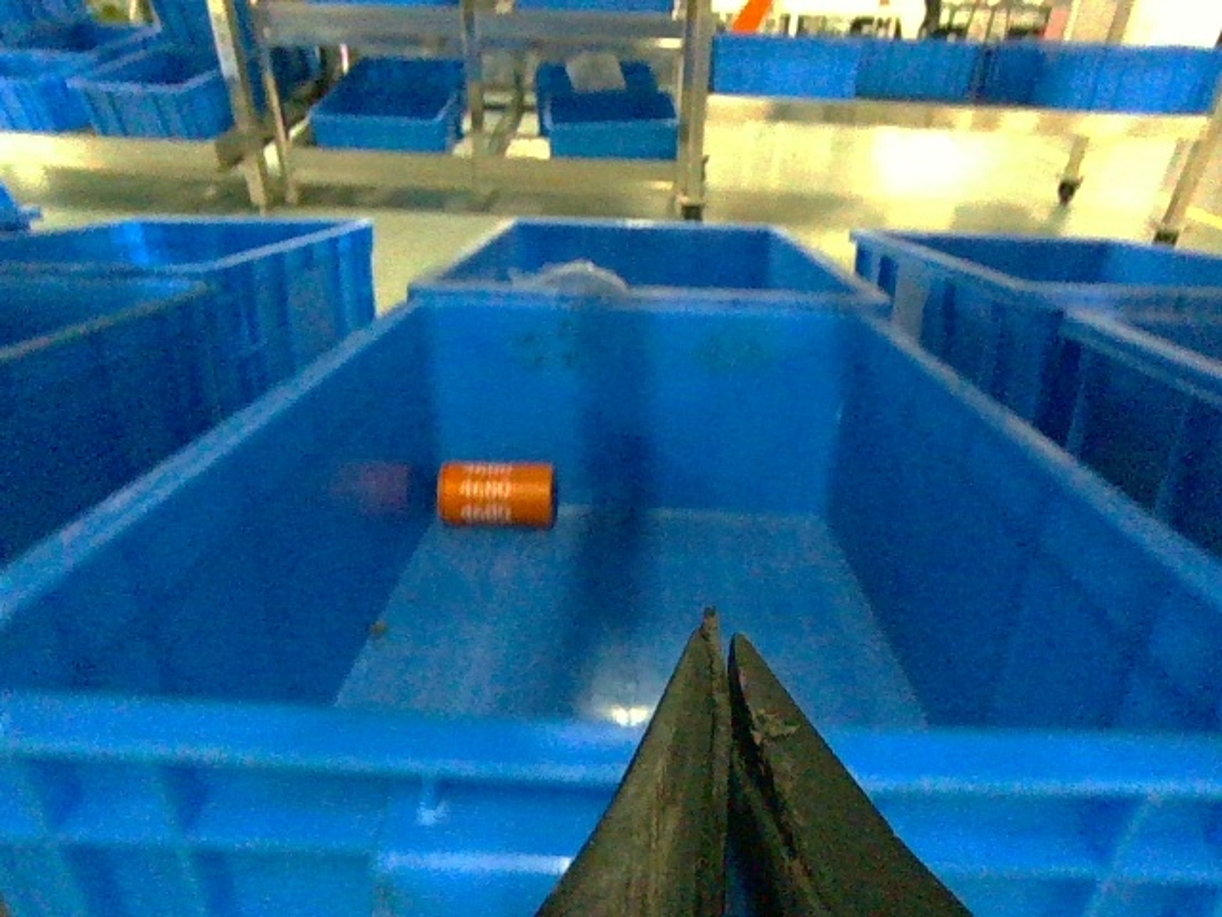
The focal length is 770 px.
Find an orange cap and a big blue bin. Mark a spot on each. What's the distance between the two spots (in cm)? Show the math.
Orange cap: at (478, 491), depth ≈ 53.7 cm
Big blue bin: at (226, 746), depth ≈ 14.1 cm
Offset in the image plane ≈ 4.8 cm
Depth offset = 53.7 − 14.1 = 39.6 cm
Distance = √(offset in the image plane² + depth offset²) = √(4.8² + 39.6²) = 39.9 cm
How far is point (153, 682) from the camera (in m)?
0.231
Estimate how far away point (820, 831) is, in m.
0.070
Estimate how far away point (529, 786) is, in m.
0.148
